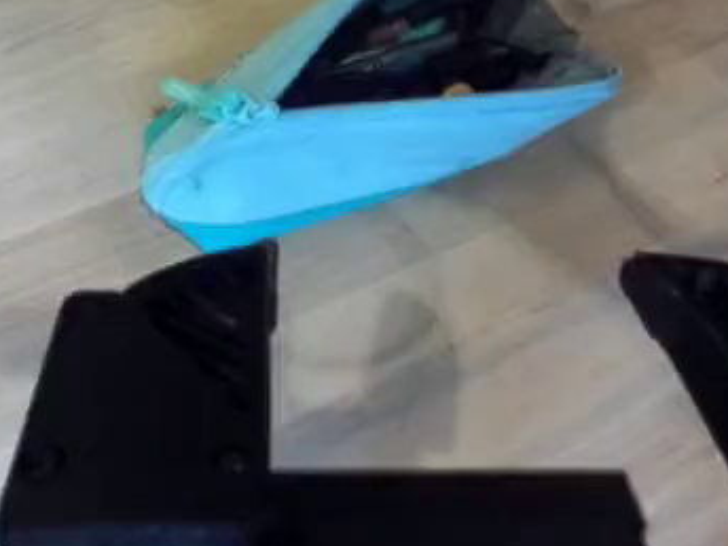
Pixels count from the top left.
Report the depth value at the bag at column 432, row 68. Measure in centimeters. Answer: 39.6cm
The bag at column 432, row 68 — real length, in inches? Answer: 9.0in
